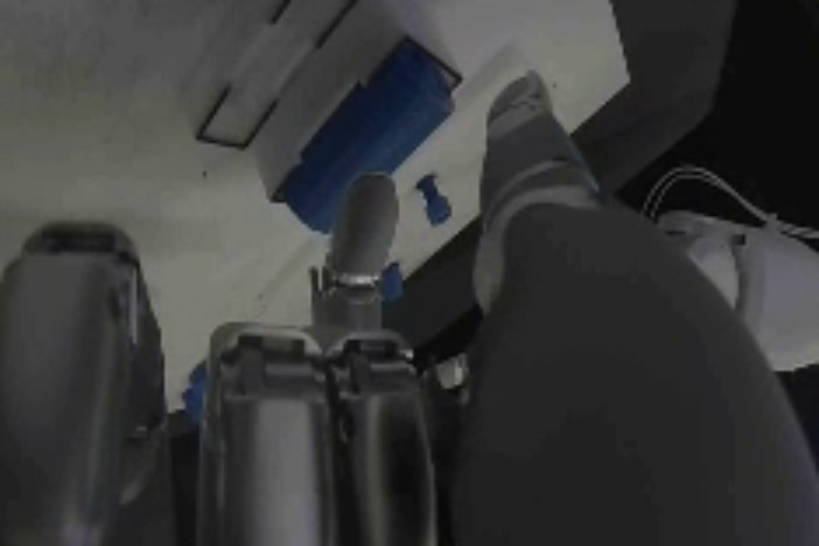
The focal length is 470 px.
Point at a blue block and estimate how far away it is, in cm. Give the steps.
Pixel: (369, 131)
Opposite edges: (337, 112), (398, 169)
Size in pixels = sqrt((398 - 337)**2 + (169 - 112)**2) = 83 px
Physical size ~ 2.6 cm
Depth = focal length * physical size / size in pixels = 470 * 2.6 / 83 = 14.7 cm
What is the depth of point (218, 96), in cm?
12.9
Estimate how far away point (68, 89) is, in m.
0.094
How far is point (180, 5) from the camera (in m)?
0.099
